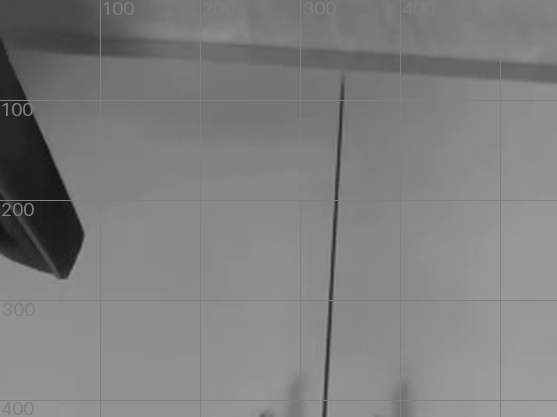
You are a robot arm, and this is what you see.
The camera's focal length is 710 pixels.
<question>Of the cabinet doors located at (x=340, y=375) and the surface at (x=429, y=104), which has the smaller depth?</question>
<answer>The cabinet doors located at (x=340, y=375)</answer>
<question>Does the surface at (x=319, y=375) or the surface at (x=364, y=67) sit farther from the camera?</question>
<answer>The surface at (x=364, y=67)</answer>
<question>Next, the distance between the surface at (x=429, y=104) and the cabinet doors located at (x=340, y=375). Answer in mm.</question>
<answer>347 mm</answer>
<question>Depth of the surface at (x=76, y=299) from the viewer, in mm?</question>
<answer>595 mm</answer>
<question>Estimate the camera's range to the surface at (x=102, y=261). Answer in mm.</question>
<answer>621 mm</answer>
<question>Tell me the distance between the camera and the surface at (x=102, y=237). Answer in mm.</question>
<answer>640 mm</answer>
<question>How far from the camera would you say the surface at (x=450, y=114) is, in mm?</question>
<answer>737 mm</answer>
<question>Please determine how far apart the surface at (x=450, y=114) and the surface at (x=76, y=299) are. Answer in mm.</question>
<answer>419 mm</answer>
